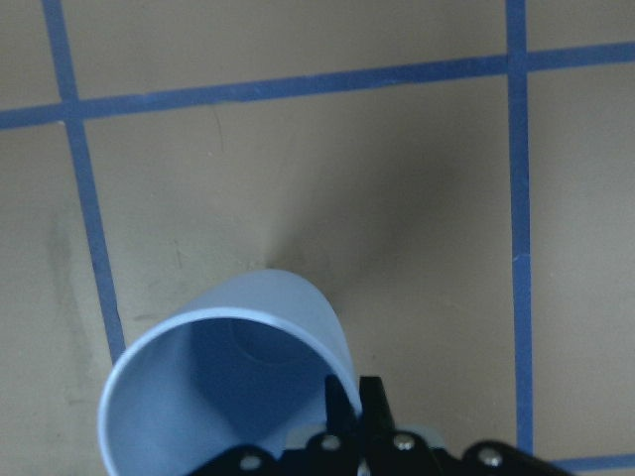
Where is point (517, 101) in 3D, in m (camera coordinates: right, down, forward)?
(0.102, -0.071, 0.236)

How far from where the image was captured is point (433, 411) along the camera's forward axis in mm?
274

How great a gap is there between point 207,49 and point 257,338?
0.504ft

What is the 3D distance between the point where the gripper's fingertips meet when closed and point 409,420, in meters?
0.133

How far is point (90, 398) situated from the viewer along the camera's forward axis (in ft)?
0.911

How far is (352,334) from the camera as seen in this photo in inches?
10.39

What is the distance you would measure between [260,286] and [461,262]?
0.119 metres

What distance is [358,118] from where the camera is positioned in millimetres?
239

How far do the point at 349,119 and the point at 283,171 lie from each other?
0.144ft

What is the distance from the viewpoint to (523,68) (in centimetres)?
23.2

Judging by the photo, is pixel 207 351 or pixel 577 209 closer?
pixel 207 351

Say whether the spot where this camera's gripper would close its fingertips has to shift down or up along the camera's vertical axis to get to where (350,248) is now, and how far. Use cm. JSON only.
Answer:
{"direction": "up", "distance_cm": 5.3}

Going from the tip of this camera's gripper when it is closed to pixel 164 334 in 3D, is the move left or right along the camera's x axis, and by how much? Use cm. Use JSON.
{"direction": "left", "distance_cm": 7.4}

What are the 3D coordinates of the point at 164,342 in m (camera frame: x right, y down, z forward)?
(-0.062, 0.041, 0.185)

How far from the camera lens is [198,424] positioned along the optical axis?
190 millimetres

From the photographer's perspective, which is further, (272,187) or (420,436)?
(272,187)

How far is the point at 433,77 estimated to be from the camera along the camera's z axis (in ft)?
0.768

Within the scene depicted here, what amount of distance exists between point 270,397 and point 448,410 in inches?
4.51

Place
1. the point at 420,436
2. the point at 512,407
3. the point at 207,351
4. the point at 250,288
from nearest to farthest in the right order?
the point at 420,436
the point at 250,288
the point at 207,351
the point at 512,407

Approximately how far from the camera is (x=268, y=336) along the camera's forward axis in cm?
25.1

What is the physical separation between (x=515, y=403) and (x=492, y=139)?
155 mm

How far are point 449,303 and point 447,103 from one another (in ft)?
0.358

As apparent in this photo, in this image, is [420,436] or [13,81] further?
[13,81]

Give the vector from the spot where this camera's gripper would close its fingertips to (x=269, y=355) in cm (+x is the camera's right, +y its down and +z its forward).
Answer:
(-3.9, 0.6, 9.3)

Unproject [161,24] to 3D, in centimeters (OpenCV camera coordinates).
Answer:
(-7.9, -10.8, 23.1)

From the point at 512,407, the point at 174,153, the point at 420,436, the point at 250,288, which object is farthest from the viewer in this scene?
the point at 512,407

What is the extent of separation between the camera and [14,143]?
0.806 ft
